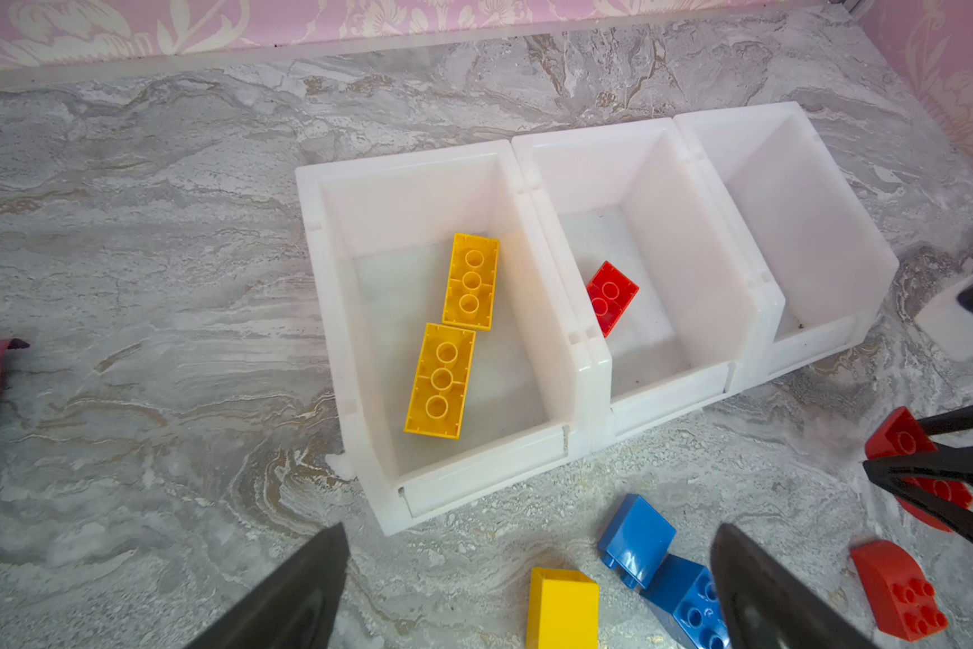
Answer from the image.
Rotating the picture 90 degrees counterclockwise, which would sit farther right, the blue brick at pixel (636,540) or the yellow lego at pixel (441,379)?
A: the blue brick
B: the yellow lego
=> A
Turned upside down by a half turn, would the image show the blue brick at pixel (636,540) in its left half?
A: no
B: yes
=> B
Which side of the yellow lego at pixel (441,379), right or left from the camera's view, is farther from the blue brick at pixel (636,540) for a hand to reach in?
A: right
B: left
=> B
In a Cartesian frame with y pointing up over the image, would subtracting the y of the yellow lego at pixel (441,379) from the y of the blue brick at pixel (636,540) give a positive or negative number?
A: negative
B: positive
=> A
